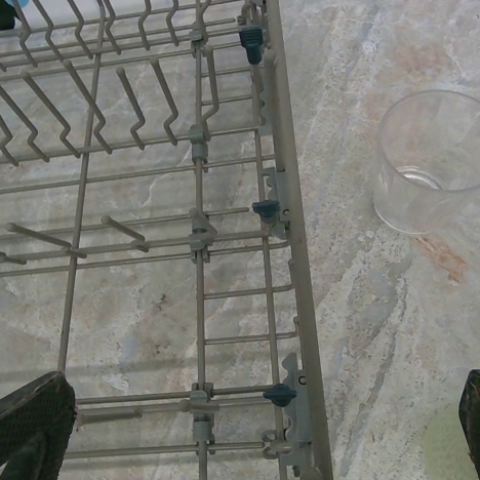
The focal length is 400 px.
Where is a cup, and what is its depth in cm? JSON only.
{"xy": [443, 143], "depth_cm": 28.7}
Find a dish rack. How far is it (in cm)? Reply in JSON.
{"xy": [176, 92], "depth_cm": 36.9}
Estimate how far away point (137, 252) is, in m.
0.309
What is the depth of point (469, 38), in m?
0.360
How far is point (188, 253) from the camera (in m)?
0.304
